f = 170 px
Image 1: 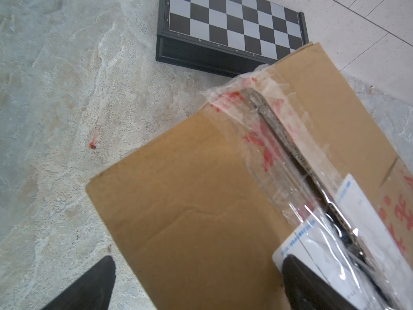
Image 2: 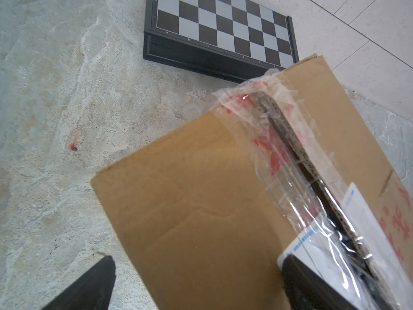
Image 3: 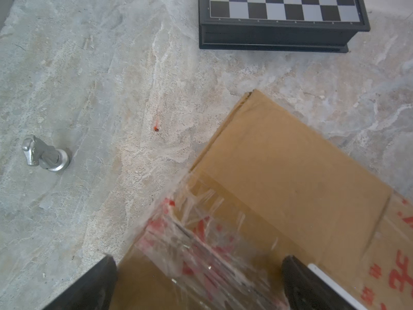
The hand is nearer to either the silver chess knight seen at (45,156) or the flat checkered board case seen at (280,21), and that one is the silver chess knight.
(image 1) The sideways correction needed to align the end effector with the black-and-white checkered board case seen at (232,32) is 55 mm right.
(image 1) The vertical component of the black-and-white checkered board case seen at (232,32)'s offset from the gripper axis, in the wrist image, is 136 mm up.
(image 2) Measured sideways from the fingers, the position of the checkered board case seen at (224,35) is 42 mm right.
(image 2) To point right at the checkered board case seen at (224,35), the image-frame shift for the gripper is up.
